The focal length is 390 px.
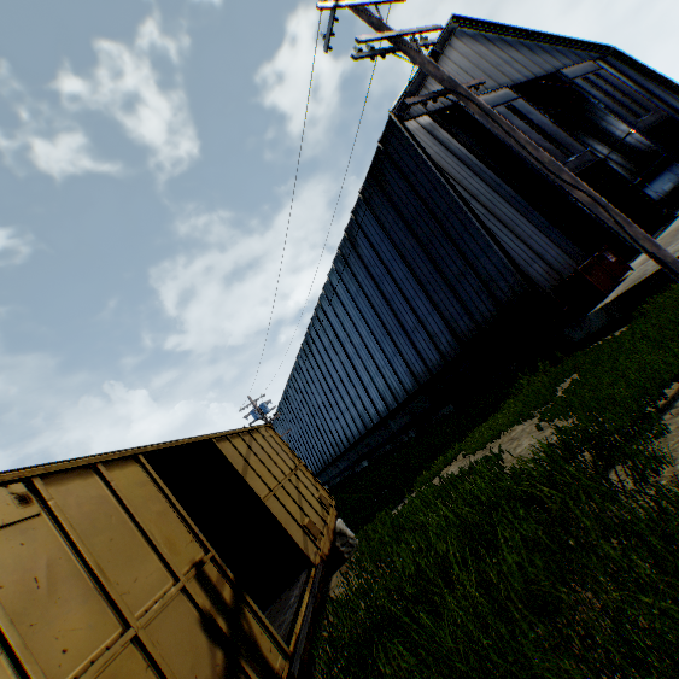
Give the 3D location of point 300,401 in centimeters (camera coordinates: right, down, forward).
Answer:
(-406, 631, 3973)

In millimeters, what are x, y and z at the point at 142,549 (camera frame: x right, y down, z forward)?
(-2022, 2148, 3924)

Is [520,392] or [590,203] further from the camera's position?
[520,392]

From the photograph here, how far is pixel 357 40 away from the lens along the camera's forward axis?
651cm

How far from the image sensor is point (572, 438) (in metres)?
5.68

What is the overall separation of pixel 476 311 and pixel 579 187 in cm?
961

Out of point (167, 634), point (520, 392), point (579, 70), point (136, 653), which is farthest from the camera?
point (579, 70)

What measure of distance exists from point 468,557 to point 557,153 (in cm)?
2031

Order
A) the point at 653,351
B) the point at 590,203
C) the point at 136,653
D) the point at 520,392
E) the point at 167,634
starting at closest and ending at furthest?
the point at 136,653
the point at 167,634
the point at 590,203
the point at 653,351
the point at 520,392

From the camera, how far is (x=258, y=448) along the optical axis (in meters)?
9.85

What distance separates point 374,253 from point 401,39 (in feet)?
43.4

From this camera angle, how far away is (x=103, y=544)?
355cm

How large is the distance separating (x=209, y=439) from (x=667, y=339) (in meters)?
8.38

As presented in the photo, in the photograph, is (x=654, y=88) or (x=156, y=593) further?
(x=654, y=88)

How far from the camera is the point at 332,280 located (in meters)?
25.6

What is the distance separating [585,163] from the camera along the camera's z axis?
18775mm

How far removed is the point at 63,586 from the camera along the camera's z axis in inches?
116

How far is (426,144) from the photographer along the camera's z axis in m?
16.5

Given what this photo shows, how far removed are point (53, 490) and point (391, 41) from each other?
28.5 feet

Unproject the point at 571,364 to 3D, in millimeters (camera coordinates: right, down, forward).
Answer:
(6033, 656, 10355)

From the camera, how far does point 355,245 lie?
21864mm

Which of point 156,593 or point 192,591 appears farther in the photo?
point 192,591

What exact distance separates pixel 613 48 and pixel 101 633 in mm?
39194
